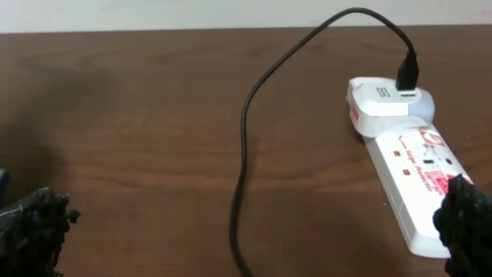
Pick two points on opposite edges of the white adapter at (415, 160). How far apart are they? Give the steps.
Physical size: about 6.2 cm
Edges: (379, 177), (446, 147)
Size in the image = sqrt((446 - 379)^2 + (177 - 147)^2) = 73 px
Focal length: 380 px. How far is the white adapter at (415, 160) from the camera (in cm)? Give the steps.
Depth = focal length * physical size / size in the image = 380 * 6.2 / 73 = 32.3 cm
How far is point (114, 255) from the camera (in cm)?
27.4
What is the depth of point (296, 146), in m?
0.37
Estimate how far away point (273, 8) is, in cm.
59.4
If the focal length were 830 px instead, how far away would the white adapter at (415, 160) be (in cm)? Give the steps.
Depth = focal length * physical size / size in the image = 830 * 6.2 / 73 = 70.5 cm
